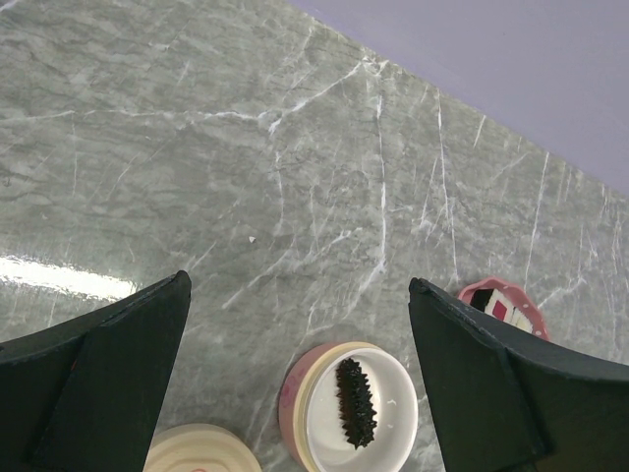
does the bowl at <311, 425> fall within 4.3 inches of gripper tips no
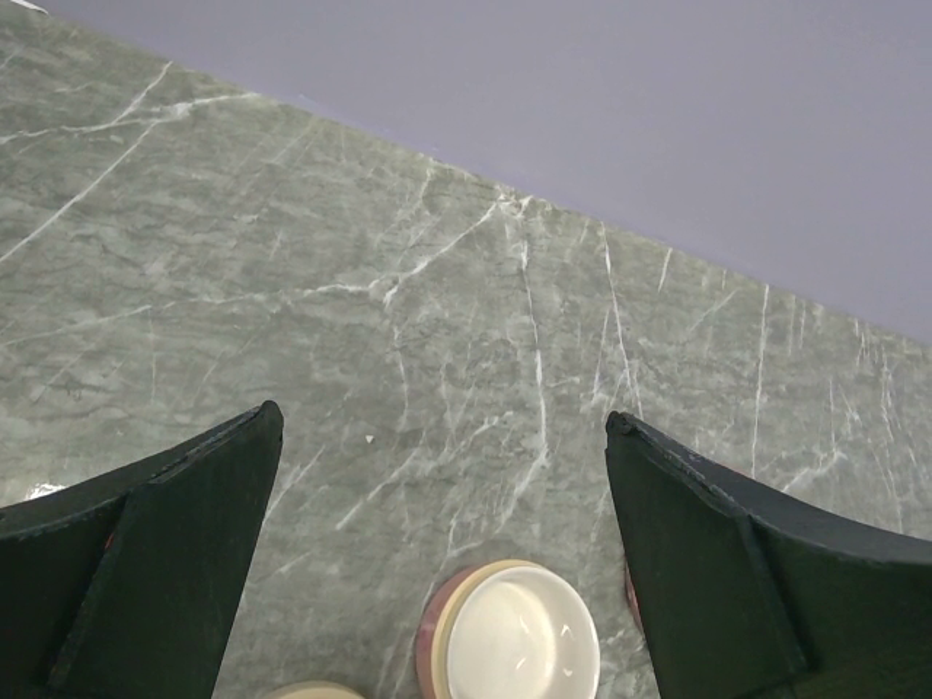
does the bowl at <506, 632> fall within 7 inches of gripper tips no
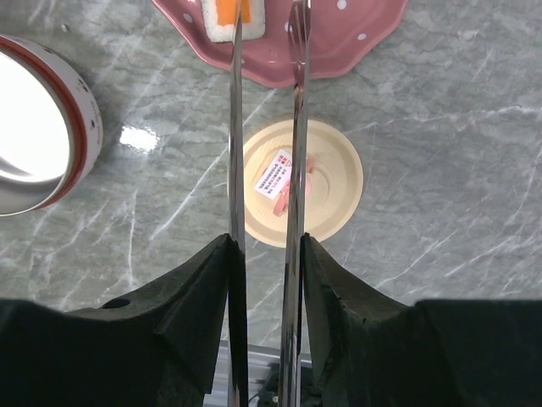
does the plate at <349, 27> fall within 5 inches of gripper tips no
